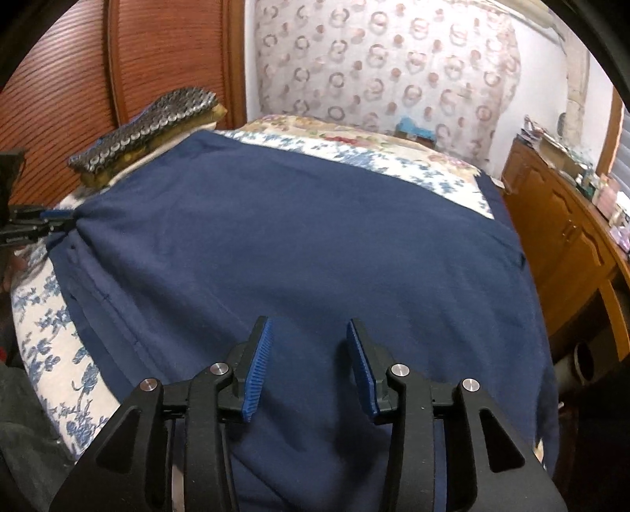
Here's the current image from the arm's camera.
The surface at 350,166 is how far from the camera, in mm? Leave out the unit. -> 271
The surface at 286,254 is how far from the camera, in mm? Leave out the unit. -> 171
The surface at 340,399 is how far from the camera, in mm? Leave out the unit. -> 103
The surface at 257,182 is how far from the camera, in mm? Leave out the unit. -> 241
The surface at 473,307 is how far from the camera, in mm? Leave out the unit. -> 131
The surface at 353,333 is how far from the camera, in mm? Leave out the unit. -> 102
